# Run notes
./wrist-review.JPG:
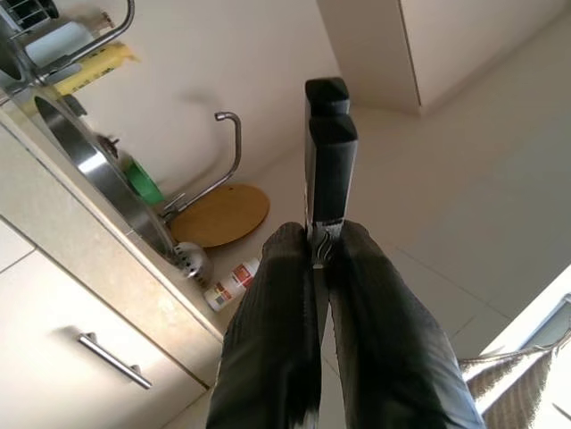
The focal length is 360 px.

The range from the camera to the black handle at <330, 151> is 6.8 cm.
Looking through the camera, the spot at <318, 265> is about 8.7 cm away.
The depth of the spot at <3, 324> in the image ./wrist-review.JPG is 43.6 cm.
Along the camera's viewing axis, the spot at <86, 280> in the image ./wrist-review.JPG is 46.1 cm out.
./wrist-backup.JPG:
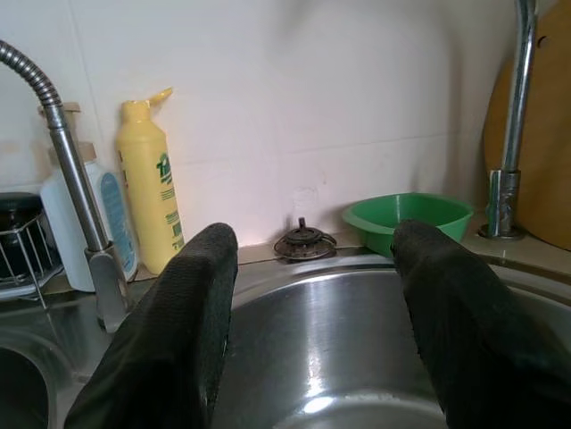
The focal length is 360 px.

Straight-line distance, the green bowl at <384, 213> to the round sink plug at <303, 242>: 12.1 cm.
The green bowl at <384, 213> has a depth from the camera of 47.2 cm.
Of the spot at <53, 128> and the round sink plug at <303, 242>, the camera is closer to the spot at <53, 128>.
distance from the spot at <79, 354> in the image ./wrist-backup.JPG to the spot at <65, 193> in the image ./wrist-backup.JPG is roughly 15.0 cm
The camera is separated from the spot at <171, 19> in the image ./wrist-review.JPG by 88.0 cm.
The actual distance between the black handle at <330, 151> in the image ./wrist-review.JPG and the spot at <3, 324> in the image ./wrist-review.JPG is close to 53.1 cm.
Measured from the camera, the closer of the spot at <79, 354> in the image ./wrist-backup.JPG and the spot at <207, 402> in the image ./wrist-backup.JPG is the spot at <207, 402> in the image ./wrist-backup.JPG.
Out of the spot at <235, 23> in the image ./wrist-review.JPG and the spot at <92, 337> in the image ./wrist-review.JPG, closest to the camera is the spot at <92, 337> in the image ./wrist-review.JPG.
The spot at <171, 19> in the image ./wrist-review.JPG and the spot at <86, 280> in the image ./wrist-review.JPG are 69.7 cm apart.
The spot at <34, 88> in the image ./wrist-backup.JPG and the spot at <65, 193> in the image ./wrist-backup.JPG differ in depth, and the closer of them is the spot at <34, 88> in the image ./wrist-backup.JPG.
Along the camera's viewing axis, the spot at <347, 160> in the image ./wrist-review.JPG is 6.9 cm out.
